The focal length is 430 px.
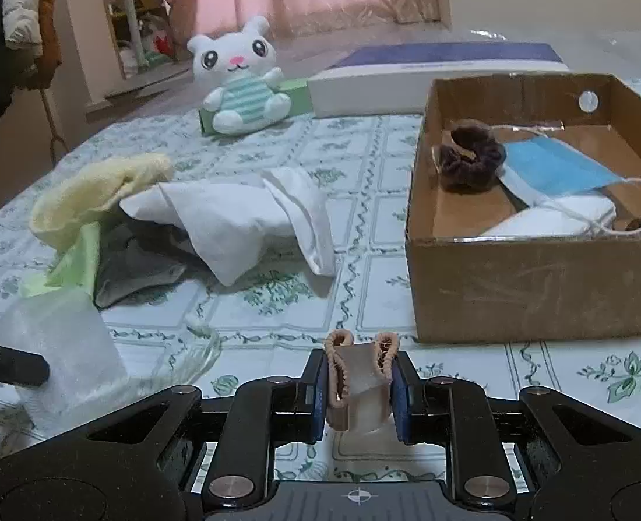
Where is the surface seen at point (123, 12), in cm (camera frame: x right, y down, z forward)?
(-92.7, -112.3, 162.3)

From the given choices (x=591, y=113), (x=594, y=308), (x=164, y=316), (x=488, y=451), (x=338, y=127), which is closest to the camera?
(x=488, y=451)

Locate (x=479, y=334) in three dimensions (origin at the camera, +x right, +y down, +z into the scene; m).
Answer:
(0.081, 0.039, 0.212)

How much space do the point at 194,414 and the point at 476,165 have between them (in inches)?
12.45

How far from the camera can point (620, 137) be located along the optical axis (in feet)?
1.25

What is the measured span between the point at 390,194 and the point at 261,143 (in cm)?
25.3

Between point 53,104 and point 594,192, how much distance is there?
1.81m

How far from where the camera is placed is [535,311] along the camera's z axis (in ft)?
0.64

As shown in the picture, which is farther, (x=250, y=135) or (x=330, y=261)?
(x=250, y=135)

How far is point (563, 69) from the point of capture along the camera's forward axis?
17.66 inches

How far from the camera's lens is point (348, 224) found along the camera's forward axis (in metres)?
0.34

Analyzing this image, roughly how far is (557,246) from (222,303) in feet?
0.69

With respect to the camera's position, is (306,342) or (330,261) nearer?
(306,342)

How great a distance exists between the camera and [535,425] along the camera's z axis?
0.07 meters

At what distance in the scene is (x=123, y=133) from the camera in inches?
30.08

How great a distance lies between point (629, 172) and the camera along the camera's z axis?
1.046 ft

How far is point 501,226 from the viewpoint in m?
0.25

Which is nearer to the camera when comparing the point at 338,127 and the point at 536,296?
the point at 536,296

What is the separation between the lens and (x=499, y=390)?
0.19 metres

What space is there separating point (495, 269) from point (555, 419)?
0.413 ft

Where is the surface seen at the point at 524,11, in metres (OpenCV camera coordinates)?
(0.632, -0.796, 1.112)

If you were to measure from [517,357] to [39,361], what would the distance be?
0.26 meters

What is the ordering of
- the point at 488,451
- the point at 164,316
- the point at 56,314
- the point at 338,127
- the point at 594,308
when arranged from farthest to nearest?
the point at 338,127 → the point at 164,316 → the point at 56,314 → the point at 594,308 → the point at 488,451
